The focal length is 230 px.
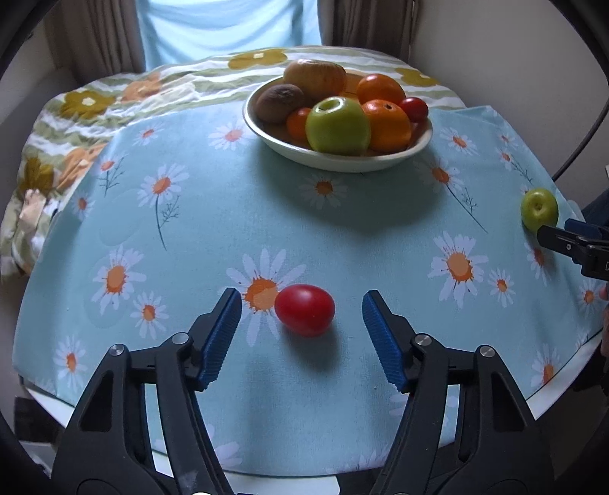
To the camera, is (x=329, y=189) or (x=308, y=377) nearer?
(x=308, y=377)

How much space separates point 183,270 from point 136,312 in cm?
5.3

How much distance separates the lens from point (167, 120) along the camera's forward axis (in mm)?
273

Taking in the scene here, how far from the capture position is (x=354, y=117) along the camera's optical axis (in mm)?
158

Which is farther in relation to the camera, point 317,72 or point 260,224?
point 317,72

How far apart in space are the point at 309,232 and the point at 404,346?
11.6cm

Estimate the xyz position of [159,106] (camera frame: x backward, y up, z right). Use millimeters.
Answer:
(-663, 473, -540)

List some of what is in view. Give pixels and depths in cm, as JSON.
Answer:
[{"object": "red tomato", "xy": [304, 310], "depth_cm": 12.1}, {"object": "bench", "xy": [190, 236], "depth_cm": 17.3}]

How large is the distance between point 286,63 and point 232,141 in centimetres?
80.6

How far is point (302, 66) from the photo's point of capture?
20.2 cm

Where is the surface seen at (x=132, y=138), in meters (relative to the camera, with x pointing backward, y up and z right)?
(-0.256, 0.138, -0.250)

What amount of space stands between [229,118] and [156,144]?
0.102m

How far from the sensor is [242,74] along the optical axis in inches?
29.18

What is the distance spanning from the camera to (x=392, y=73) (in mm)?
788

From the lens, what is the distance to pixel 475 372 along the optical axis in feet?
0.170

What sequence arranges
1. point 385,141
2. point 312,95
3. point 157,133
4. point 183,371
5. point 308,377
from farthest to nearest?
point 157,133
point 312,95
point 385,141
point 308,377
point 183,371

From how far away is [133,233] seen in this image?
0.174 meters

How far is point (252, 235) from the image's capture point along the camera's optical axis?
0.174 meters
